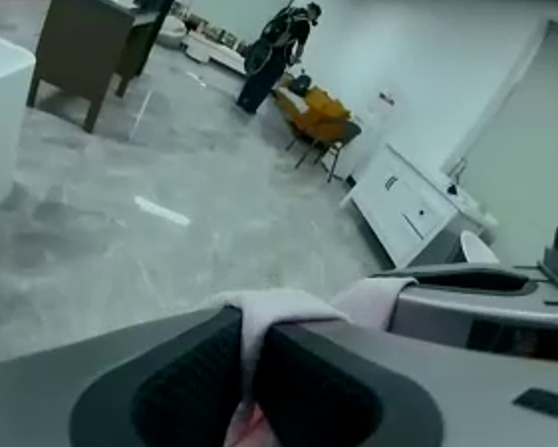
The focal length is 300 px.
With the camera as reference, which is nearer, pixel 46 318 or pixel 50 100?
pixel 46 318

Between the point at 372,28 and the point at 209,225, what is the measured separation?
4.384 m

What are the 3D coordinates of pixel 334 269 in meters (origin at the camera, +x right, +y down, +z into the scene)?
(0.359, 0.299, 1.984)

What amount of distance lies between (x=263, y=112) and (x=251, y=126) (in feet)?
3.314

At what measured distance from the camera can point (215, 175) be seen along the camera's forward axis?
2.001 meters

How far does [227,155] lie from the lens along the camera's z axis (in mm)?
2348

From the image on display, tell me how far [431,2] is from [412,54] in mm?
820

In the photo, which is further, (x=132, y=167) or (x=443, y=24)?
(x=443, y=24)

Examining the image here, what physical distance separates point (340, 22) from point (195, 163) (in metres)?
4.464

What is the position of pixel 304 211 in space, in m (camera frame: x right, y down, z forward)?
(0.205, -0.091, 2.400)

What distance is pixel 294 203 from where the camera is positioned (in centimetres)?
239.8

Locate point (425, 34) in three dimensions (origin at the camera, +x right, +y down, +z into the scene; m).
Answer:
(1.917, -2.257, 3.121)

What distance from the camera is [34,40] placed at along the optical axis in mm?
1907

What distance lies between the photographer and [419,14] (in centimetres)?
324.6

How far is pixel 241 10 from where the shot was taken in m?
4.300

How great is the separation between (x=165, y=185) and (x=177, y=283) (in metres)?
0.646

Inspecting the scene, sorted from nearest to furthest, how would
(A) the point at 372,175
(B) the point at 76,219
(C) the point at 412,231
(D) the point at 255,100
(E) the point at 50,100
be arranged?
(B) the point at 76,219 → (E) the point at 50,100 → (C) the point at 412,231 → (A) the point at 372,175 → (D) the point at 255,100

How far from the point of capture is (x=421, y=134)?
117.28 inches

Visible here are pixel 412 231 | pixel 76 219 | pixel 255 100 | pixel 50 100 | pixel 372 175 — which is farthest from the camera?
pixel 255 100

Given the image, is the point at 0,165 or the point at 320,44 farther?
the point at 320,44

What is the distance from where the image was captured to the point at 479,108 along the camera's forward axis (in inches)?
95.88

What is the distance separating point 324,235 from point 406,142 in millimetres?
1662

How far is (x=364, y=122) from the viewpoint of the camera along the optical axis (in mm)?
3304
